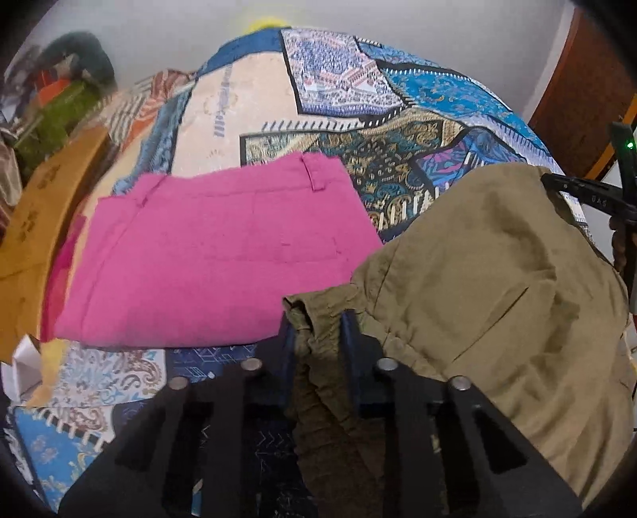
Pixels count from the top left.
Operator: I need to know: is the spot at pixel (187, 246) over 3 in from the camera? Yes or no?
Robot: Yes.
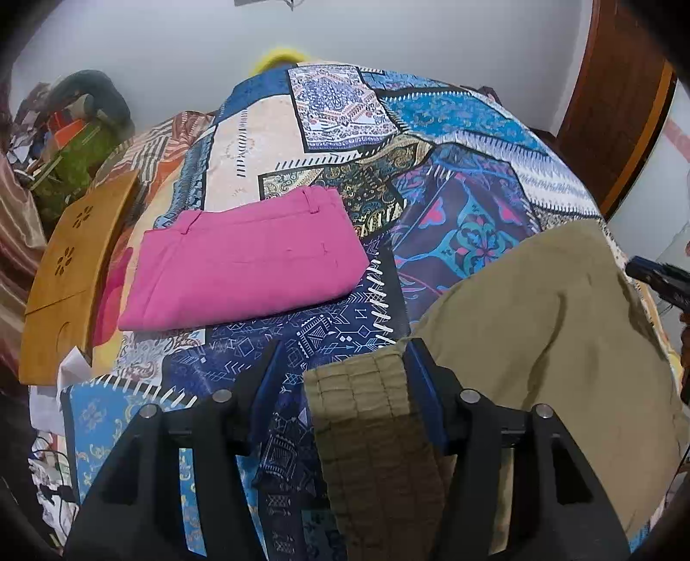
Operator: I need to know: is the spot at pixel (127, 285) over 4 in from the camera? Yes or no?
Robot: Yes.
